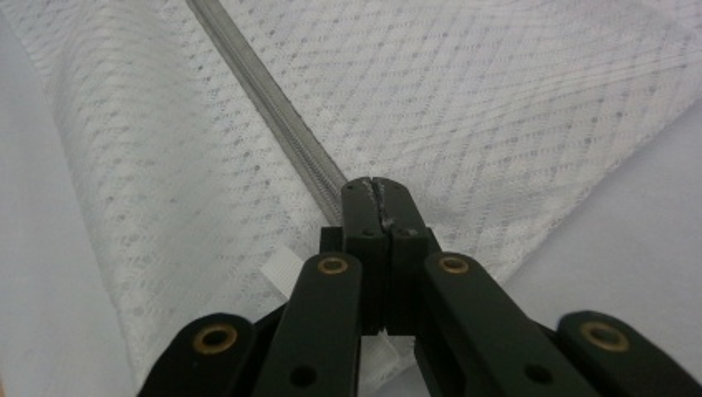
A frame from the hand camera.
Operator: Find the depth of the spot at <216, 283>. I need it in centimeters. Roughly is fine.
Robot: That's 11 cm.
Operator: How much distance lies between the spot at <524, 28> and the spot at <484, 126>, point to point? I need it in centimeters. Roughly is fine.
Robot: It's about 5 cm.
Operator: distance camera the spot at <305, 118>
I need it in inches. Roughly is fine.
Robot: Maybe 5 in.
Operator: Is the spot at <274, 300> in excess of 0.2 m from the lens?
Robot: no
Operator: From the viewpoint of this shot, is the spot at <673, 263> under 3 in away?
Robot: no
